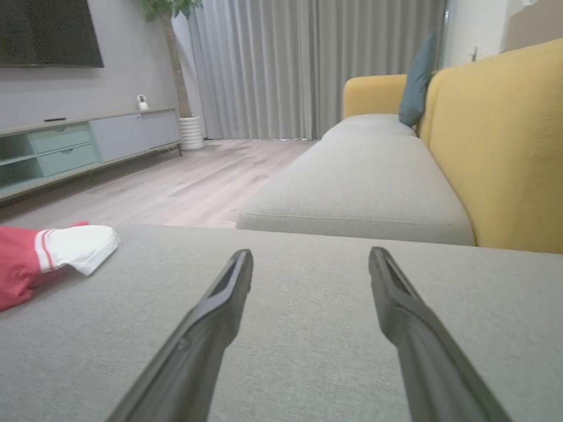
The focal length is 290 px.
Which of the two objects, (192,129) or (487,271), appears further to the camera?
(192,129)

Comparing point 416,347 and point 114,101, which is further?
point 114,101

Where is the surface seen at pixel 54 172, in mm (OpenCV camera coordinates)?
(-1534, -257, 2079)

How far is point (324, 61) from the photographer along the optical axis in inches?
138.66

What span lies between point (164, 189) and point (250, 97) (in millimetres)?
2287

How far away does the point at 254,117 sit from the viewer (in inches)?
159.21

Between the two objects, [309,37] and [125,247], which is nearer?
[125,247]

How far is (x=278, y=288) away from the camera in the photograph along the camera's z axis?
0.34m

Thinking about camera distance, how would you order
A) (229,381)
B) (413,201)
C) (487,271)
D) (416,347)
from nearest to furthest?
(416,347), (229,381), (487,271), (413,201)

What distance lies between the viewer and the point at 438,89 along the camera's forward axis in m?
1.41

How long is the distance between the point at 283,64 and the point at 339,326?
389.9 centimetres

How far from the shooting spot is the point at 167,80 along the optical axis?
139.81 inches

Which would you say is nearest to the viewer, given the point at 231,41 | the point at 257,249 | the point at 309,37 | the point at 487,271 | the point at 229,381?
the point at 229,381

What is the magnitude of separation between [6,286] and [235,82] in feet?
13.19

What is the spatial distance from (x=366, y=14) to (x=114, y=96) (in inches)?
107.90

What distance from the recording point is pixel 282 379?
23.1 centimetres

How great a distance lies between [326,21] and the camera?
337.3cm

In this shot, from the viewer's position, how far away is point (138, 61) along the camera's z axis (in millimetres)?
3146

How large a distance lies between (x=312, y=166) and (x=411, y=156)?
383mm

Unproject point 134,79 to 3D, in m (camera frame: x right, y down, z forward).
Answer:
(-1.473, -1.317, 3.108)

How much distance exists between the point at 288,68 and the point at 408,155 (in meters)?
3.06

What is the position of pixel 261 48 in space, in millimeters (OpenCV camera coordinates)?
(-231, -1979, 3708)

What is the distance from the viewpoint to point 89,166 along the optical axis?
90.53 inches
